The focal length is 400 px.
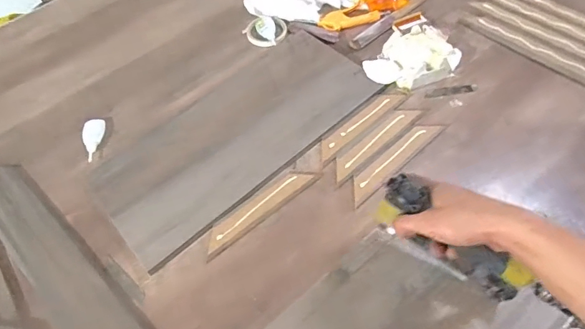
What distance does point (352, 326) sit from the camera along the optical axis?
53.9cm

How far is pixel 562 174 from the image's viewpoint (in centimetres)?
68.7

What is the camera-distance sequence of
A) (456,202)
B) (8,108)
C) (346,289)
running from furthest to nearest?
(8,108) → (346,289) → (456,202)

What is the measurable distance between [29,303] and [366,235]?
52.2cm

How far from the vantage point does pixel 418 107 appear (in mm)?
761

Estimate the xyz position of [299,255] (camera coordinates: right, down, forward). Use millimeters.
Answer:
(10, 140, 631)

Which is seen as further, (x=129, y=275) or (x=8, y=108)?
(x=8, y=108)

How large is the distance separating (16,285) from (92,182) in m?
0.19

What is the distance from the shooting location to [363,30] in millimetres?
866

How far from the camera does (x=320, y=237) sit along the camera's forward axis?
64.3cm

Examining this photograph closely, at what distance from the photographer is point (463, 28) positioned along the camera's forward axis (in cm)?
86.9

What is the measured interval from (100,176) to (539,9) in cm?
93.7

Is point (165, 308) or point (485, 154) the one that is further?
point (485, 154)

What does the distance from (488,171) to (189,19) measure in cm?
69.1

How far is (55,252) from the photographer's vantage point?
642 mm

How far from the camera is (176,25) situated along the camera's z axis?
887mm

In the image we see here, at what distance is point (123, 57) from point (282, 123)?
1.313 feet

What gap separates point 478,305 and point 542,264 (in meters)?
0.19

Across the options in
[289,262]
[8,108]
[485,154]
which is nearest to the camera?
[289,262]

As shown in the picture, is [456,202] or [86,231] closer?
[456,202]

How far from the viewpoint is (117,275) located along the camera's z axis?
0.62 meters

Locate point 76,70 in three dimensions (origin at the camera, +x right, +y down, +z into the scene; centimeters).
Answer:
(-46.3, -20.2, 82.7)

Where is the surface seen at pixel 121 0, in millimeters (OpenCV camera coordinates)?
(-403, -387, 908)
